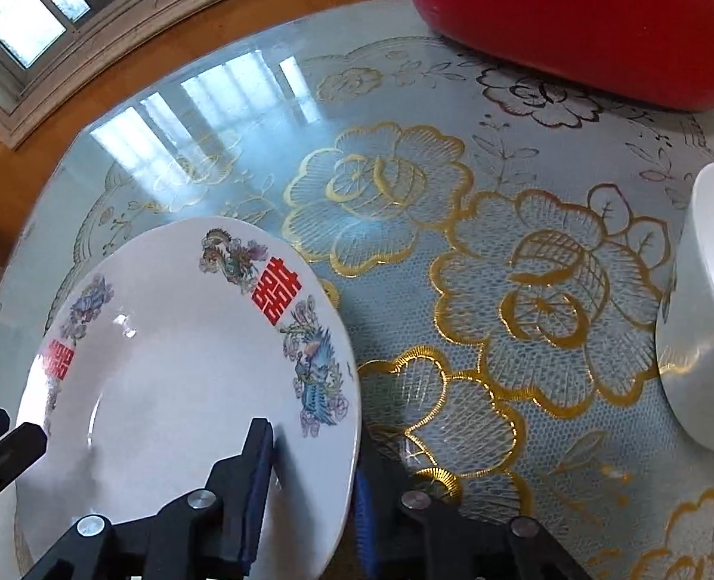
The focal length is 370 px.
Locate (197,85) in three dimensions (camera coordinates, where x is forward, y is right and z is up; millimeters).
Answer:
(364, -181, 256)

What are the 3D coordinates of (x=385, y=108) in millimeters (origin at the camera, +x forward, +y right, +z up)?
(233, 23, 127)

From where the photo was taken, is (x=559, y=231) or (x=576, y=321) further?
(x=559, y=231)

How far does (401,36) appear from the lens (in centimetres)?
29.6

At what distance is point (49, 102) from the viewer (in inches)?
33.13

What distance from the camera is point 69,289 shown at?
23.6 cm

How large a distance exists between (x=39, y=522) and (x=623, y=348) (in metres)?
0.289

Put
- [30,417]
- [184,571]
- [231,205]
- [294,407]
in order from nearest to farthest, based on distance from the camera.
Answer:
[184,571], [294,407], [30,417], [231,205]

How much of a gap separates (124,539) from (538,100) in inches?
11.78

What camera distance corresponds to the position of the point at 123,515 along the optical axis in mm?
123

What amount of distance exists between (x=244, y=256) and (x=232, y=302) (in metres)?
0.020

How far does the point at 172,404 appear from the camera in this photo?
146 millimetres

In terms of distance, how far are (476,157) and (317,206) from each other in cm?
9.5

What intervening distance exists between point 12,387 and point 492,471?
361mm

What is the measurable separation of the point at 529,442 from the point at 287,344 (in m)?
0.097

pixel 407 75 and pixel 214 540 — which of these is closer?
pixel 214 540

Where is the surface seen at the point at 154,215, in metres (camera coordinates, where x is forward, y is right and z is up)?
(0.243, -0.151, 0.061)

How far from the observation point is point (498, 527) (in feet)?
0.220

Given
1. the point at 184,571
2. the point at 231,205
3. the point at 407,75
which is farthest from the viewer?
the point at 407,75

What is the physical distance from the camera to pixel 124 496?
0.421ft

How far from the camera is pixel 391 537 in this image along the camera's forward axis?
65 mm

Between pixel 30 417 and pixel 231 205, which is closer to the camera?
pixel 30 417

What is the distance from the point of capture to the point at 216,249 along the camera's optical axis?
0.153m
